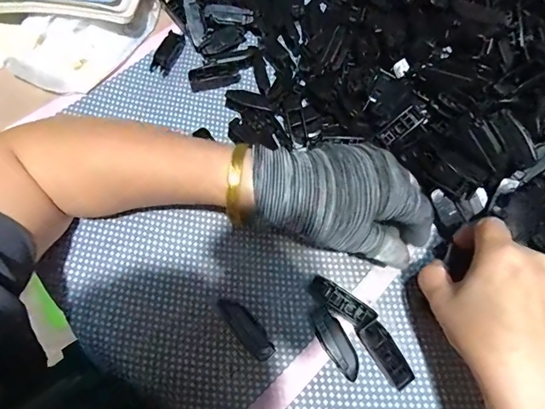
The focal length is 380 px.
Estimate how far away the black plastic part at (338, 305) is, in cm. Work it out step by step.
Edge pixels: (311, 280), (370, 322)
Actual size ≈ 5.7 cm
Size in pixels = √((370 − 311)² + (322 − 280)²) = 72 px
Distance from the camera = focal length × actual size / size in pixels = 380 × 5.7 / 72 = 30.1 cm
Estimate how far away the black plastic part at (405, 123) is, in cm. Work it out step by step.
Edge pixels: (378, 139), (425, 109)
Actual size ≈ 4.7 cm
Size in pixels = √((425 − 378)² + (139 − 109)²) = 56 px
Distance from the camera = focal length × actual size / size in pixels = 380 × 4.7 / 56 = 31.9 cm
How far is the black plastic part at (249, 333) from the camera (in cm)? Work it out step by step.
Edge pixels: (220, 298), (269, 358)
Actual size ≈ 6.0 cm
Size in pixels = √((269 − 220)² + (358 − 298)²) = 77 px
Distance from the camera = focal length × actual size / size in pixels = 380 × 6.0 / 77 = 29.6 cm
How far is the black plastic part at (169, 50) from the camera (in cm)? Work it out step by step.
Edge pixels: (175, 33), (152, 72)
Actual size ≈ 4.5 cm
Size in pixels = √((175 − 152)² + (72 − 33)²) = 45 px
Distance from the camera = focal length × actual size / size in pixels = 380 × 4.5 / 45 = 38.0 cm
